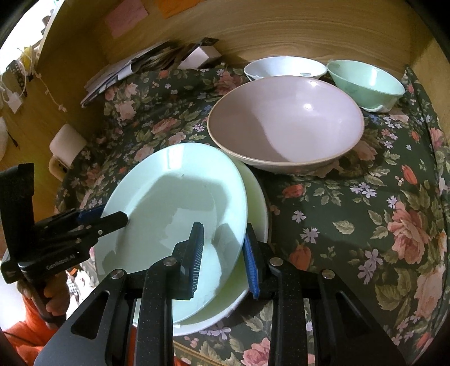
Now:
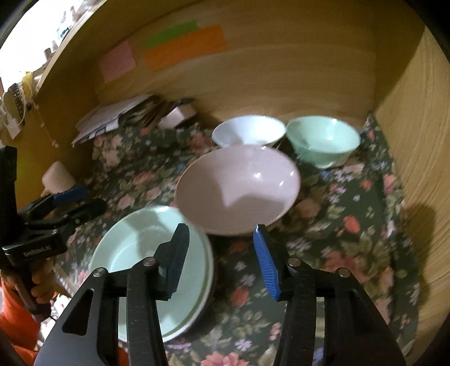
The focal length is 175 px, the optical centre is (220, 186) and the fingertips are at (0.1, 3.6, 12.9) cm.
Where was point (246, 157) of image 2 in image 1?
[291, 88]
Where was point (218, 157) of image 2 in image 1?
[256, 87]
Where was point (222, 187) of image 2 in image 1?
[264, 122]
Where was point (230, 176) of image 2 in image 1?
[273, 109]
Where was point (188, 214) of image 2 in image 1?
[228, 147]
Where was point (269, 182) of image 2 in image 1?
[324, 116]
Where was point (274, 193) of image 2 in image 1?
[333, 128]
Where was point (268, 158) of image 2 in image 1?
[318, 89]
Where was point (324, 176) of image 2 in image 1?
[374, 119]
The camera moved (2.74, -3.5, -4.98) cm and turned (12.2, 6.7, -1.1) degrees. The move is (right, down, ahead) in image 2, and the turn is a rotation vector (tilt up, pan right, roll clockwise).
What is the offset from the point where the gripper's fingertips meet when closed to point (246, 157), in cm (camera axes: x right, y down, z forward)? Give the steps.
In image 1: (291, 88)
Lens distortion: too large to triangulate
Depth by eye ~ 26.7 cm
Right of the camera ~ 4.1 cm
Down from the camera ~ -4.6 cm
Offset = (right, down, depth) - fingertips = (4.1, -4.6, 26.7) - (0.1, 3.6, 12.9) = (4.0, -8.2, 13.8) cm
If I closed now, would that point be between the fingertips? no
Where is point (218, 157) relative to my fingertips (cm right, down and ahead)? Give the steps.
In image 1: (256, 87)
Lens distortion: too large to triangulate
Depth by eye ~ 27.4 cm
Right of the camera ~ -0.2 cm
Down from the camera ~ -4.7 cm
Offset = (right, down, depth) - fingertips = (-0.2, -4.7, 27.4) - (0.1, 3.6, 12.9) = (-0.3, -8.3, 14.5) cm
If I closed now, would that point be between the fingertips? no
